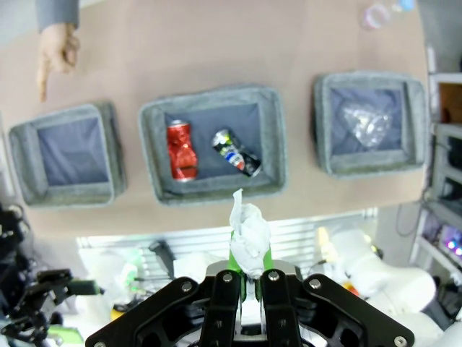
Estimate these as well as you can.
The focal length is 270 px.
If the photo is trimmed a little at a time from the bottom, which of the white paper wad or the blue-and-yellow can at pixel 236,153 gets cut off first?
the white paper wad

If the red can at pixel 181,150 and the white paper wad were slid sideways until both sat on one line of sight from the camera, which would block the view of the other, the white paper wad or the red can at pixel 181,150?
the white paper wad

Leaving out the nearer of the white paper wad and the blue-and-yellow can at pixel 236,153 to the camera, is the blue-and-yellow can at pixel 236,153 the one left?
yes

